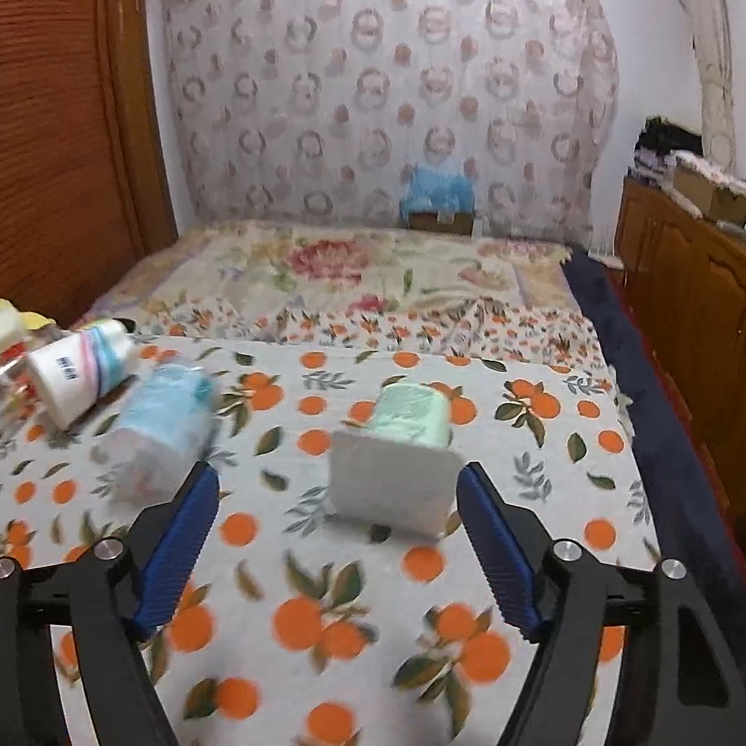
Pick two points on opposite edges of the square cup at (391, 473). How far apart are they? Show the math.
Physical size ≈ 8.0 cm
Edge pixels: (380, 525), (413, 382)
Size in the image = √((413 - 380)² + (525 - 382)²) = 147 px
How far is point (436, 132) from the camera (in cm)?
165.3
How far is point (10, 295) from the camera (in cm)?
75.6
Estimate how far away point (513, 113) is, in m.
1.47
